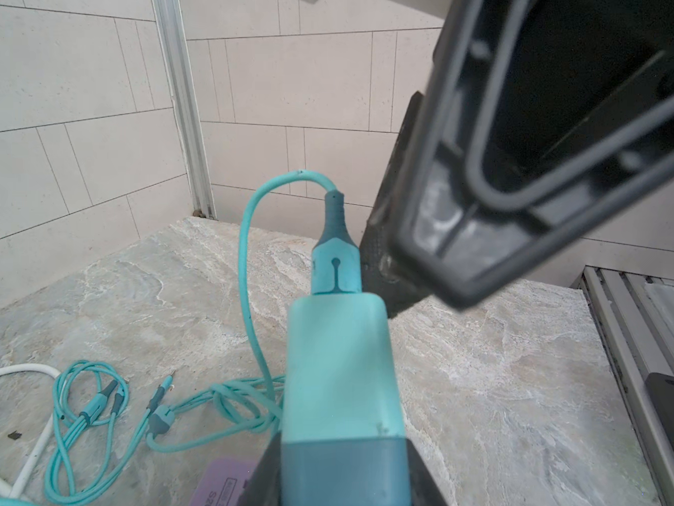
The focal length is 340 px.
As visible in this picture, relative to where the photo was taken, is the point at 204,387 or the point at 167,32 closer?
the point at 204,387

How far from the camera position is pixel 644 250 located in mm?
475

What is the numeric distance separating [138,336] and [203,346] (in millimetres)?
85

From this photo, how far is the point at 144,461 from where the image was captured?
0.270 meters

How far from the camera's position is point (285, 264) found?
53.2cm

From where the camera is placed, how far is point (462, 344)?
37.7 cm

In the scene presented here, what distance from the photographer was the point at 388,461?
7.0 centimetres

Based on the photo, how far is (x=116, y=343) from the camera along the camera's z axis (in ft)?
1.272

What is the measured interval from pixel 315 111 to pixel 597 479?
0.567 metres

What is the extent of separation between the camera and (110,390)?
0.310 meters

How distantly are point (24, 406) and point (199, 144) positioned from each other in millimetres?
520

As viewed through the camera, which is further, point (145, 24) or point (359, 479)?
point (145, 24)

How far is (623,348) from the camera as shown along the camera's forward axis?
0.364 meters

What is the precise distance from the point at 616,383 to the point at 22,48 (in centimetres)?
79.1

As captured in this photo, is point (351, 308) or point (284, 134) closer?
point (351, 308)

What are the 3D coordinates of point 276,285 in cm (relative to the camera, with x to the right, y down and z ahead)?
(-8.7, 4.5, 48.4)

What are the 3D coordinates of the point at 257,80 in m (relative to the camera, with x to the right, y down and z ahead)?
(-0.143, -0.289, 0.608)
